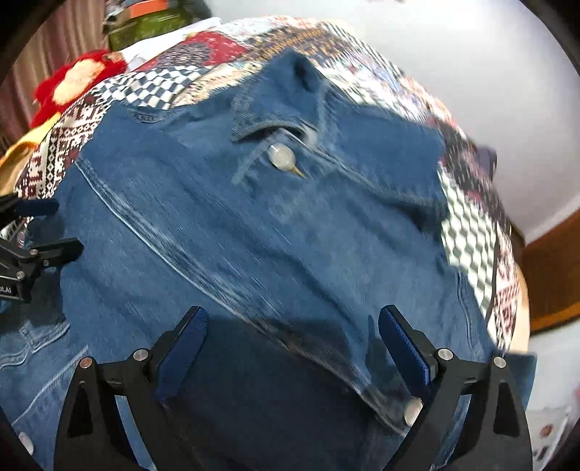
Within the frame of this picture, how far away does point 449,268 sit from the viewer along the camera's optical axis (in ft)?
0.511

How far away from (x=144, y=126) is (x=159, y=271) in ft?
0.561

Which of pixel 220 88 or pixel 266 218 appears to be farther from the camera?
pixel 220 88

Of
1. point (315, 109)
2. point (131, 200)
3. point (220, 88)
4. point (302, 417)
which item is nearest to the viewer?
point (302, 417)

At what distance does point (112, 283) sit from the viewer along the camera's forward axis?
0.109m

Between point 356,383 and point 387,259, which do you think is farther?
point 387,259

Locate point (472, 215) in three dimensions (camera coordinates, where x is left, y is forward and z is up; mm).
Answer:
(-233, 216, 37)

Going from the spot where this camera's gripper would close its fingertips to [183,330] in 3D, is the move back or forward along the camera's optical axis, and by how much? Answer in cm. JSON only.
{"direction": "back", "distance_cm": 4.5}

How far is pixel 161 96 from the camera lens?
0.701ft

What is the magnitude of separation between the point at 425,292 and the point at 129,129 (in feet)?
1.077

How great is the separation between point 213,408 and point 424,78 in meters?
1.472

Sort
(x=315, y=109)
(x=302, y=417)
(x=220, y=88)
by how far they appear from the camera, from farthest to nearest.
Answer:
1. (x=220, y=88)
2. (x=315, y=109)
3. (x=302, y=417)

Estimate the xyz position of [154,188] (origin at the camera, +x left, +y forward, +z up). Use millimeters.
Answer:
(102, 138, 41)

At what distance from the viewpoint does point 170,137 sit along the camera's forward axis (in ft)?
0.525

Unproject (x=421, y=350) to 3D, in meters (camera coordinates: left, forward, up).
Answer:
(-0.050, 0.069, -0.041)

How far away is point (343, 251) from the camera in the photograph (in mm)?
142

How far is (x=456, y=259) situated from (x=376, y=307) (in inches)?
4.93

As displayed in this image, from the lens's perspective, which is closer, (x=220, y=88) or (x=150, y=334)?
(x=150, y=334)

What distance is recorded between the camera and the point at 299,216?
0.463ft

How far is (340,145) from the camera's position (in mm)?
152

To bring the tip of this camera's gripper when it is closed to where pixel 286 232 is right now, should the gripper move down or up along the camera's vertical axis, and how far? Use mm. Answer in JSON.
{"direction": "up", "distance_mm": 44}

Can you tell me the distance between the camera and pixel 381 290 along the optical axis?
0.140 meters

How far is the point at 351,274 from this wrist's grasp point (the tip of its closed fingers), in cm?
4.2

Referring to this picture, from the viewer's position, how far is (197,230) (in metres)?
0.131

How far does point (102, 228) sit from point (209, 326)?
11.3cm

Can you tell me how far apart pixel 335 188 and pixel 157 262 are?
0.127 metres

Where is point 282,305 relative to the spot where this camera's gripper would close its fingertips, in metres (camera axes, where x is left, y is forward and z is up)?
(0.007, -0.004, 0.001)
